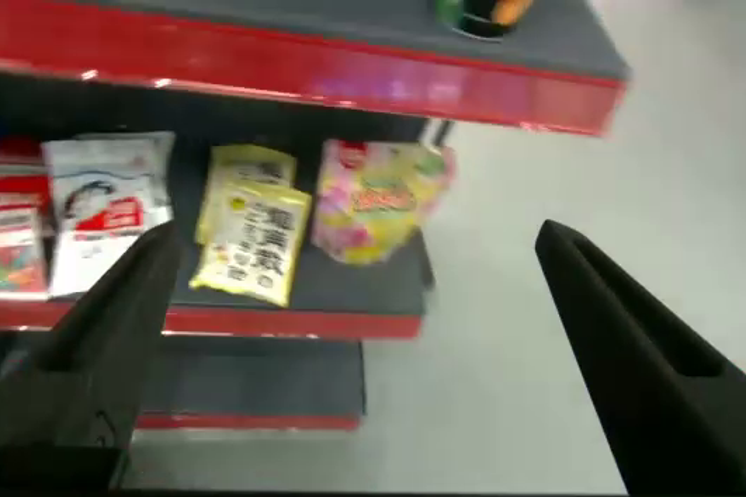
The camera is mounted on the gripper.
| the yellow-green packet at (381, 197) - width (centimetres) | 15.4 |
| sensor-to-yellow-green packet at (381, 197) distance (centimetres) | 60.3 |
